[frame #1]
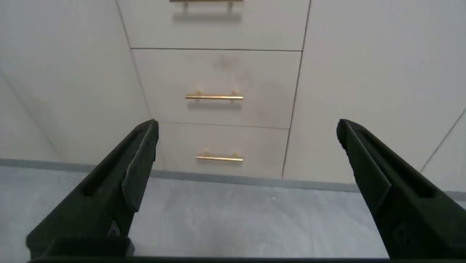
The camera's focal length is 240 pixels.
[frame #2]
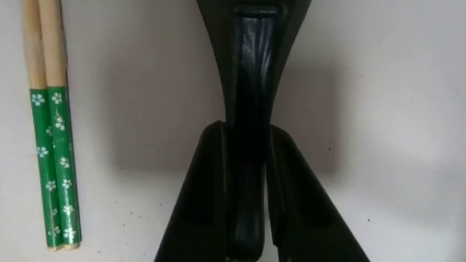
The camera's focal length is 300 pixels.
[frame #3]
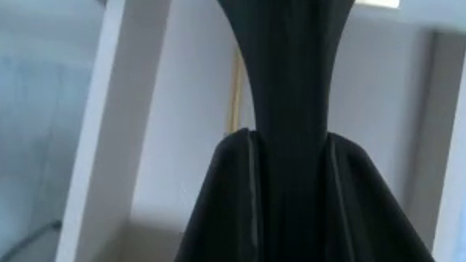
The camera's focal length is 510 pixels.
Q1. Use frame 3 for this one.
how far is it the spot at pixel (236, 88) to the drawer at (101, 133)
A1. 193mm

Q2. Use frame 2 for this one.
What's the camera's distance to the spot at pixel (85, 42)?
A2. 133mm

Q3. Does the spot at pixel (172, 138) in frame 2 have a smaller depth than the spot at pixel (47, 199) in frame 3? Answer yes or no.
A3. yes

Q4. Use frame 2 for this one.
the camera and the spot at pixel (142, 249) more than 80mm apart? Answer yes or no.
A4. yes

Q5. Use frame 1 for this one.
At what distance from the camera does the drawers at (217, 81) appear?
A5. 618mm

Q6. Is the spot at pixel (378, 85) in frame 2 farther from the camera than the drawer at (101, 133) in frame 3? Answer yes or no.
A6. no

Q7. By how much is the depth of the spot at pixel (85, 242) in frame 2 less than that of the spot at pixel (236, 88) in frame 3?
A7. 485mm

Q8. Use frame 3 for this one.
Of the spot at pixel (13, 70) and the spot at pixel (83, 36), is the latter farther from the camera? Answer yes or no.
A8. no

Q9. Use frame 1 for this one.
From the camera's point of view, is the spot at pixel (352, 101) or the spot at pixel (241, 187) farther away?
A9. the spot at pixel (241, 187)

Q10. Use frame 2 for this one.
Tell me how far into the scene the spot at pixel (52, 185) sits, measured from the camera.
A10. 135mm

